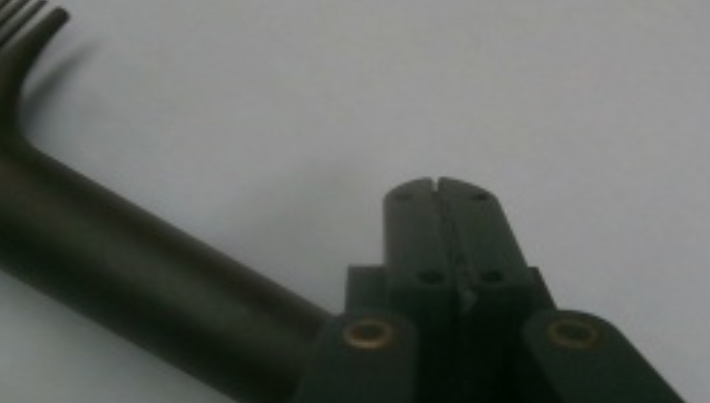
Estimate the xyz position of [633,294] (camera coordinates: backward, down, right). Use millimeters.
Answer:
(-142, 21, 64)

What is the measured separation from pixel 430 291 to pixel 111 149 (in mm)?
74

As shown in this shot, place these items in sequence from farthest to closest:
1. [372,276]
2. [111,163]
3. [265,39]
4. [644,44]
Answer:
1. [644,44]
2. [265,39]
3. [111,163]
4. [372,276]

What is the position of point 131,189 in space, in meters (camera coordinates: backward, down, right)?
(-0.120, -0.002, -0.042)

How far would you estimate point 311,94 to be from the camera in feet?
0.456

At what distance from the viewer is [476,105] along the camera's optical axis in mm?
150

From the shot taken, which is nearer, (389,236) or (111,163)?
(389,236)

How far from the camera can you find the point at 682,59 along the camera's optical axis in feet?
0.585

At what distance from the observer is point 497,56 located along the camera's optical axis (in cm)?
15.8

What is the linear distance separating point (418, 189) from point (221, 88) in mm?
51

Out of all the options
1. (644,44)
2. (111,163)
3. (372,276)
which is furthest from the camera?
(644,44)

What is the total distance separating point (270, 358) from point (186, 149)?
0.186ft

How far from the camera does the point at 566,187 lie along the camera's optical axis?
5.84 inches

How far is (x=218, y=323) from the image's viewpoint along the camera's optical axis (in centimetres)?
8.5

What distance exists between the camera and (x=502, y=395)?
0.265 ft

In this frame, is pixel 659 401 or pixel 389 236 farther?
pixel 389 236

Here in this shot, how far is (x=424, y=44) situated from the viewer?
0.503 ft

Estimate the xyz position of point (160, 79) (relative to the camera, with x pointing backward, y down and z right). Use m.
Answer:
(-0.131, -0.025, -0.040)

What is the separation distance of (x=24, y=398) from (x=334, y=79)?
0.283 ft

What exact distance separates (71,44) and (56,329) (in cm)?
5.8

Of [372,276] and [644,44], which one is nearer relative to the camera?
[372,276]

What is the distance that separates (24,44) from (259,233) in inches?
2.26

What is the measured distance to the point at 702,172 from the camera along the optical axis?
163 mm
